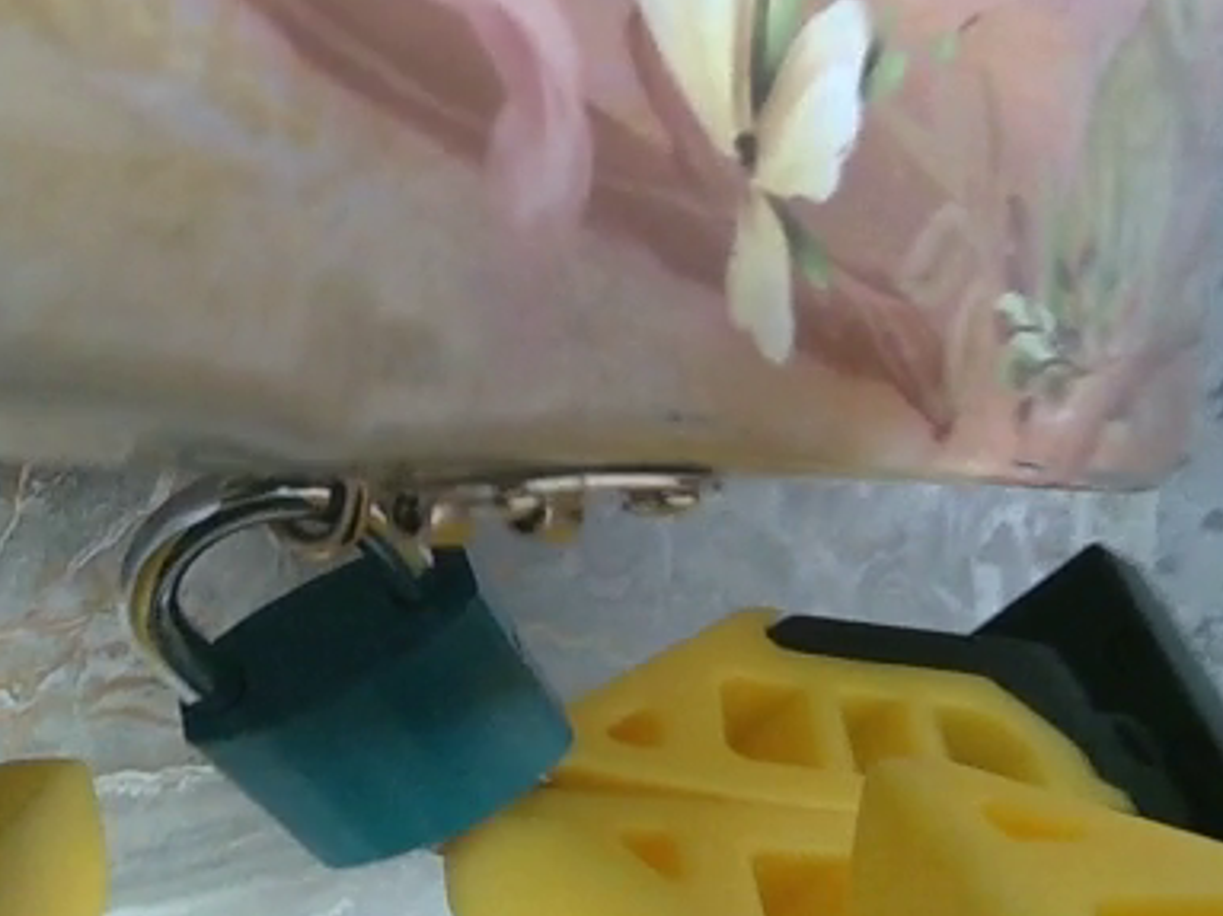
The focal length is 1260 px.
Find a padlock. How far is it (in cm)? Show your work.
Pixel: (375, 710)
Edge pixels: (194, 745), (471, 567)
Apparent size = √((471 - 194)² + (745 - 567)²) = 329 px
Actual size ≈ 2.6 cm
Depth = focal length · actual size / apparent size = 1260 · 2.6 / 329 = 10.0 cm
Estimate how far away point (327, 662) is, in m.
0.100
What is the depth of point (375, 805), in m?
0.102
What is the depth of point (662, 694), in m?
0.125
